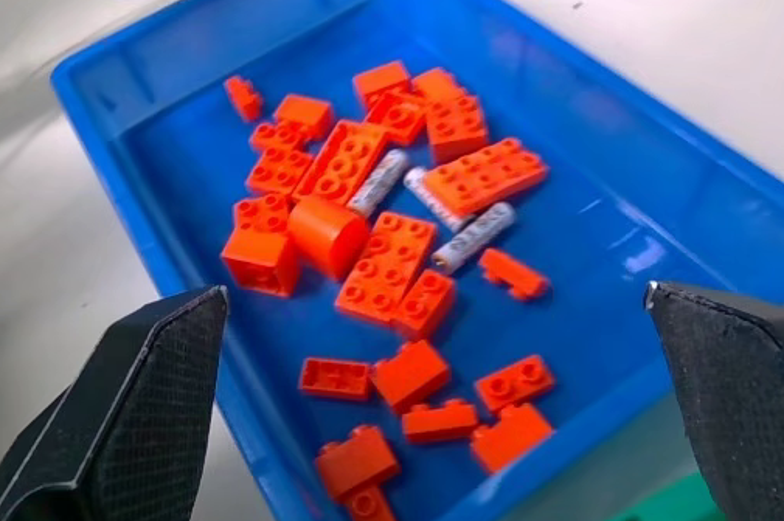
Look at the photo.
Please work out how wide the round orange block near <329, 233> is.
=> 0.039 metres
What distance is there between the orange plastic block near <482, 179> and the blue bin near <643, 199>?
=> 0.078 metres
Give the 3D distance separating the battery near <499, 217> and the round orange block near <329, 233>.
=> 0.085 metres
Give me the range from the camera to the battery near <499, 217>.
=> 0.306 metres
How much distance separates the camera from the orange plastic block near <482, 179>?
=> 0.319 metres
Can u tell how long the orange plastic block near <482, 179> is
=> 0.057 metres
Find the depth of the blue bin.
=> 0.293 metres
